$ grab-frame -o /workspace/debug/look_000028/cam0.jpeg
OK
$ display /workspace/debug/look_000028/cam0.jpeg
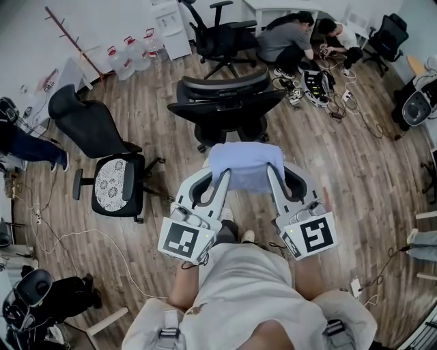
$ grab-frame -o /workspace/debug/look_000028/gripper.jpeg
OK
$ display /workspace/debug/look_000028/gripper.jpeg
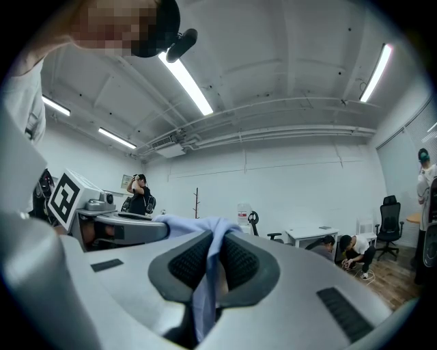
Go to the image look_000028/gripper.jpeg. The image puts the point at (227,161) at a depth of 2.61 m.
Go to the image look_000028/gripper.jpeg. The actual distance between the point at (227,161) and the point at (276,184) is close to 1.29 m.
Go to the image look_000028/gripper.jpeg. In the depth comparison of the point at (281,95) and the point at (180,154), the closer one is the point at (281,95).
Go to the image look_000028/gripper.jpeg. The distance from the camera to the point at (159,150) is 2.79 m.
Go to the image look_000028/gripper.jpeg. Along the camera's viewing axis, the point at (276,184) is 2.04 m out.
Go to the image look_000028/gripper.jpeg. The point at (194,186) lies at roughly 2.77 m from the camera.
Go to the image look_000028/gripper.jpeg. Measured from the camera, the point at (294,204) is 1.80 m away.
